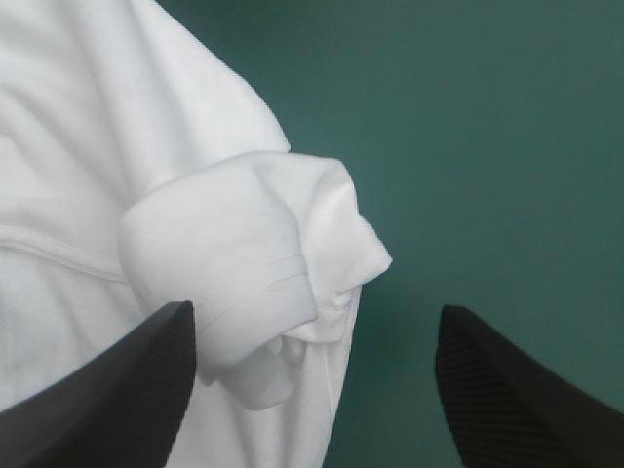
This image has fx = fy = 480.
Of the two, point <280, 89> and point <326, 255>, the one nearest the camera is point <326, 255>.
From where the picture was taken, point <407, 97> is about 0.241 m away.
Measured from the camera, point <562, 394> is 0.080 m away.
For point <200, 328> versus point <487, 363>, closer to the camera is point <487, 363>.
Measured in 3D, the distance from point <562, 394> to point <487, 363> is 0.014 m.
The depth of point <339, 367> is 0.222 m.
